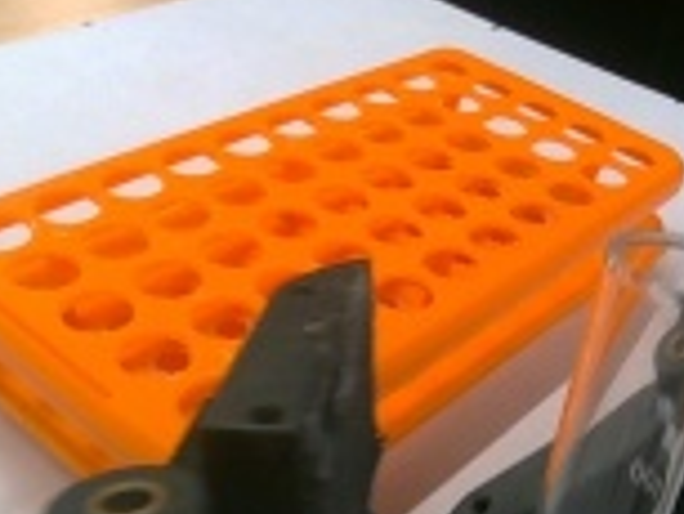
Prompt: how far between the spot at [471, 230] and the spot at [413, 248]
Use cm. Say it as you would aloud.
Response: Two centimetres.

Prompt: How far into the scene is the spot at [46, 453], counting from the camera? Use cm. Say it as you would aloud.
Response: Twenty-eight centimetres.

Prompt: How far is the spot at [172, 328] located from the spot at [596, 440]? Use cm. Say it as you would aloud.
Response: Sixteen centimetres.

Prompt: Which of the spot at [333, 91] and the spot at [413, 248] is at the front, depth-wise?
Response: The spot at [413, 248].

